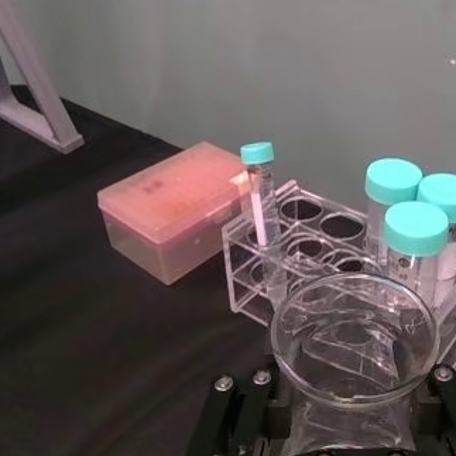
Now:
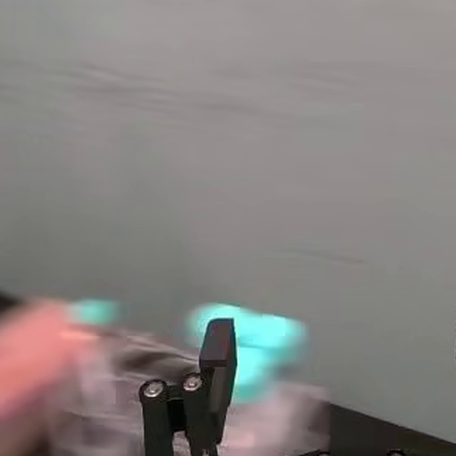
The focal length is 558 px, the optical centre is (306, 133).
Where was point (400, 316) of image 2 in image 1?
hidden
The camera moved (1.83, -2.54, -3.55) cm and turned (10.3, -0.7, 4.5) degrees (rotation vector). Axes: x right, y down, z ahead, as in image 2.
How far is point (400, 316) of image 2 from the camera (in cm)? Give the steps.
In image 1: hidden, so can't triangulate
Estimated depth ≈ 57.3 cm
